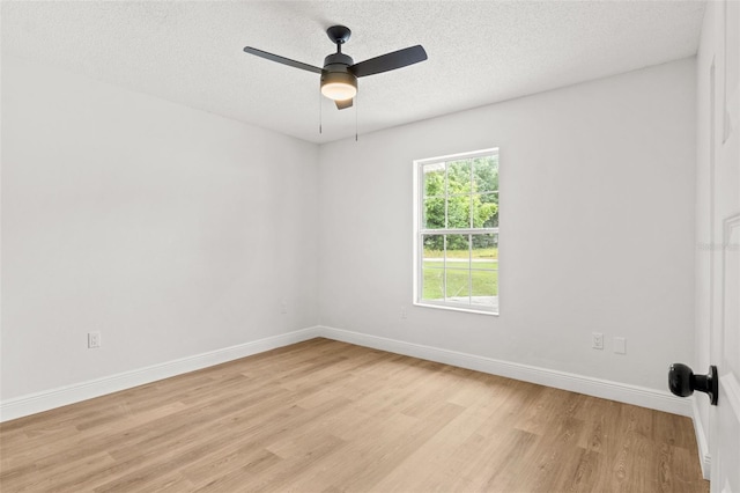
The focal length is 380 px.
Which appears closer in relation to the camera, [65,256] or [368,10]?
[368,10]

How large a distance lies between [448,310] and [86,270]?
3.32 meters

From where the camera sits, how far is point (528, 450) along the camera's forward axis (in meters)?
2.30

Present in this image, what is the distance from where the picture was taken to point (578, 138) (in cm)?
319

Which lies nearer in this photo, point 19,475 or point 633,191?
point 19,475

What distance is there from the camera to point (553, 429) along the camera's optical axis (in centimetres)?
255

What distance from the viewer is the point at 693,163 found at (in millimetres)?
2717

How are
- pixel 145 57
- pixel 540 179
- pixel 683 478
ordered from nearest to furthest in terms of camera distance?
pixel 683 478
pixel 145 57
pixel 540 179

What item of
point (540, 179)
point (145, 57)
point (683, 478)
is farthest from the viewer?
point (540, 179)

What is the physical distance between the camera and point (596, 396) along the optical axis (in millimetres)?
3088

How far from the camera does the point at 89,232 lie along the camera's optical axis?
10.3 feet

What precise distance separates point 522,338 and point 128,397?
344cm

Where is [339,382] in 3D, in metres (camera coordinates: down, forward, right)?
(1.24, 3.47, -0.28)

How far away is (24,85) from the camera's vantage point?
9.25ft

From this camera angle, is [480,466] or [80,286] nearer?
[480,466]

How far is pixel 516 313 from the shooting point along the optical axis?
353 centimetres

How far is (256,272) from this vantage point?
4.43 meters

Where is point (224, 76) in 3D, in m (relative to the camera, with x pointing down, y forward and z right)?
(-1.40, 3.12, -1.20)

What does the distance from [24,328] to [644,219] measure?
4.74m

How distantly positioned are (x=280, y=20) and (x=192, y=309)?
9.22 ft

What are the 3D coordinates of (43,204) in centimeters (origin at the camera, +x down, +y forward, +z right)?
(-32, 290, -250)

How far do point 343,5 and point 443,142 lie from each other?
2092 millimetres

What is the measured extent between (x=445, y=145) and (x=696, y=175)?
210cm
